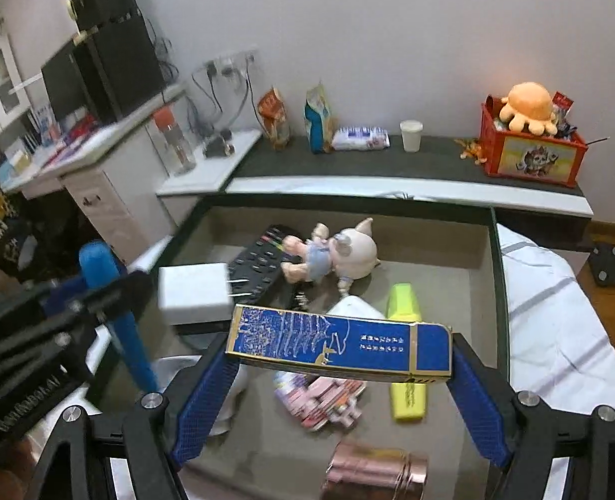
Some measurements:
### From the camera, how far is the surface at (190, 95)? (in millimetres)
1108 millimetres or so.

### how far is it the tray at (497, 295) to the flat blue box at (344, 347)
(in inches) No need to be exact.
I'd say 5 inches.

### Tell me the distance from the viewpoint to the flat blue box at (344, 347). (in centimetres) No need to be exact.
It's 10 centimetres away.

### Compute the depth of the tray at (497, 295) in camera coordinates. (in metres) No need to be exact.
Approximately 0.18 metres.

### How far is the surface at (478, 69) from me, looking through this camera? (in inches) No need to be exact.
Its depth is about 30 inches.

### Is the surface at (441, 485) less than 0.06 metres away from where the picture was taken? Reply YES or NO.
NO.

